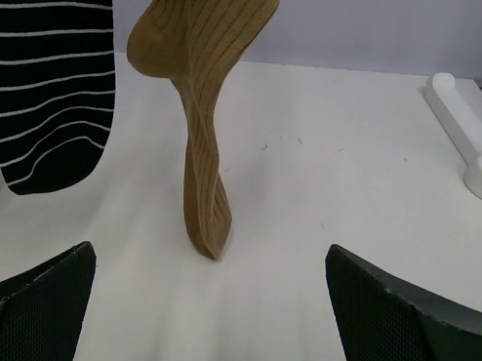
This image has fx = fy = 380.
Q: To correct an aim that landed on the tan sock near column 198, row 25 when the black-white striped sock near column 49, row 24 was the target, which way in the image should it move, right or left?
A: left
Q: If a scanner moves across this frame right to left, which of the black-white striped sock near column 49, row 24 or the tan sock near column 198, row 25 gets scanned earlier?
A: the tan sock
